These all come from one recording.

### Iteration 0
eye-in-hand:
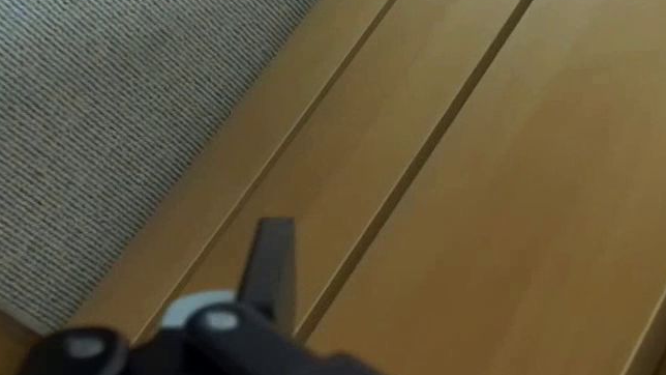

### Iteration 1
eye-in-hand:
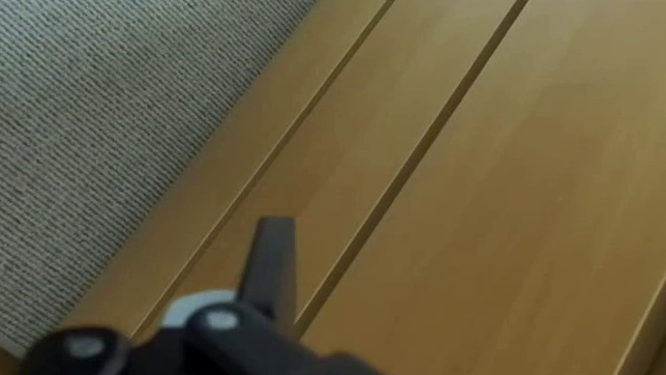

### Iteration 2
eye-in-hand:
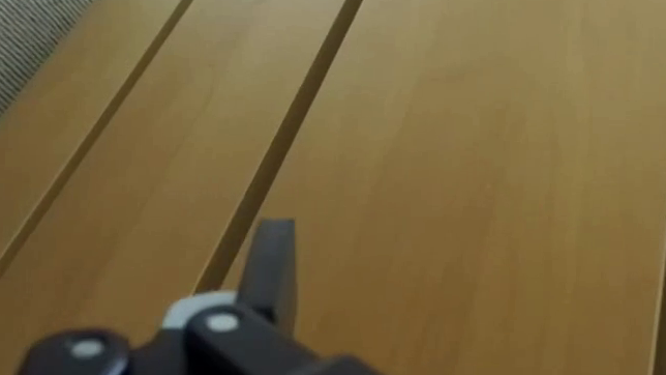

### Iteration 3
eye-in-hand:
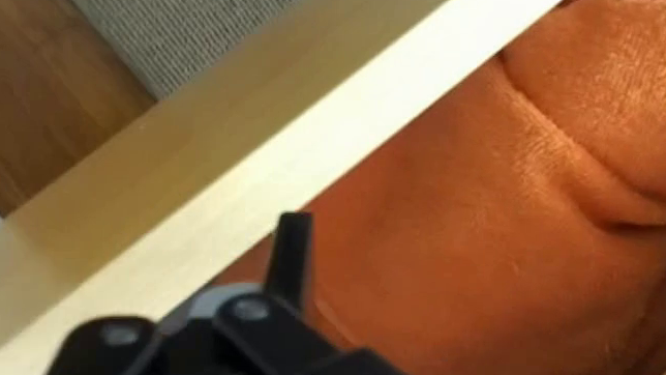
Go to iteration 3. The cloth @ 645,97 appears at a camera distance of 26cm.
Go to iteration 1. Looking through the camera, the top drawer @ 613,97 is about 37cm away.
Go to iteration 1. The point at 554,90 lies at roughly 41cm from the camera.
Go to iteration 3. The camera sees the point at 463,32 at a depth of 20cm.
